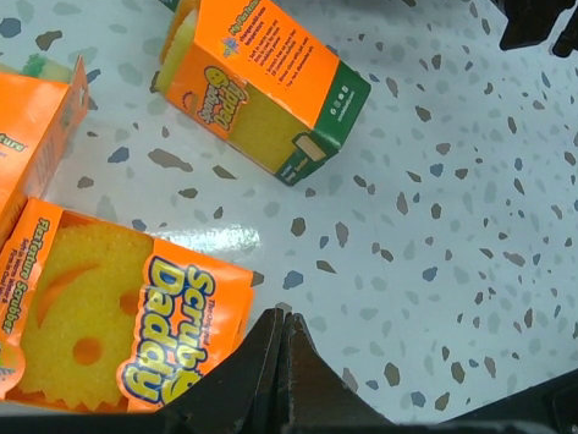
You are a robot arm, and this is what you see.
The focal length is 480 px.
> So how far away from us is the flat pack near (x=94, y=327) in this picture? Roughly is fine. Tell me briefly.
I'd say 254 millimeters.
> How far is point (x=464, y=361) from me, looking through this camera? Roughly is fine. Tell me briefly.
About 406 millimeters.
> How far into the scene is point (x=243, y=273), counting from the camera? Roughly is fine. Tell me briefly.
Somewhere near 295 millimeters.
